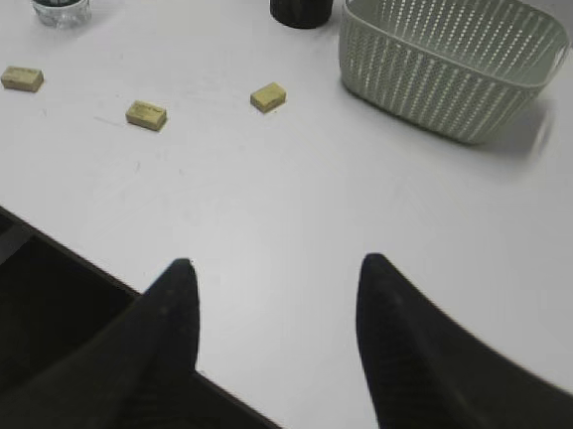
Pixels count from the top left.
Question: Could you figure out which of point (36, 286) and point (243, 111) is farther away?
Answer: point (36, 286)

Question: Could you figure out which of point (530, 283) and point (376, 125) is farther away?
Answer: point (376, 125)

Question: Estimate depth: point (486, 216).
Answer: 438 millimetres

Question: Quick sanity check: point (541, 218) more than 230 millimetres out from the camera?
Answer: yep

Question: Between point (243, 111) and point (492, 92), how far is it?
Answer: 231 millimetres

